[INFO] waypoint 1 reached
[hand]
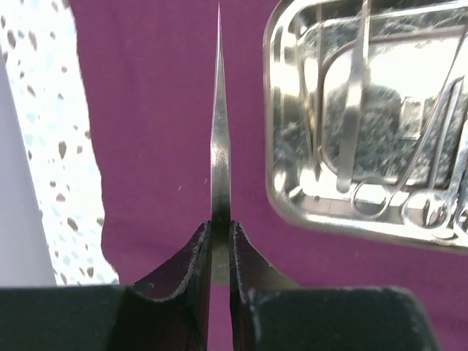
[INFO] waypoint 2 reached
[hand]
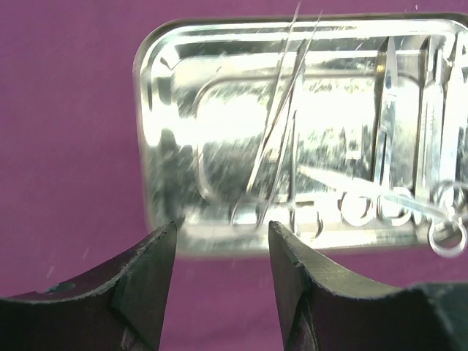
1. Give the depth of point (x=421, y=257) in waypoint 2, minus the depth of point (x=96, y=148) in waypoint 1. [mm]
-92 millimetres.
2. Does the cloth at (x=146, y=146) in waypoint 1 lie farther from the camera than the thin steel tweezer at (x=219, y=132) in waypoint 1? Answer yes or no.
Yes.
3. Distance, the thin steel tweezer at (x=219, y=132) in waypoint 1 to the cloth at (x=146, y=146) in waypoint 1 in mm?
About 169 millimetres.
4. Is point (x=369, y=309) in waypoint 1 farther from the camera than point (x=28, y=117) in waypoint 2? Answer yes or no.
No.
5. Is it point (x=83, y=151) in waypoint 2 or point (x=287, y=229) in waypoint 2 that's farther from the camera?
Point (x=83, y=151) in waypoint 2.
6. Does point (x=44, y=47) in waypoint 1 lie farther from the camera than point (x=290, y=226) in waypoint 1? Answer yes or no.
Yes.
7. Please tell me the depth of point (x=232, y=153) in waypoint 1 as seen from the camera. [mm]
About 242 millimetres.
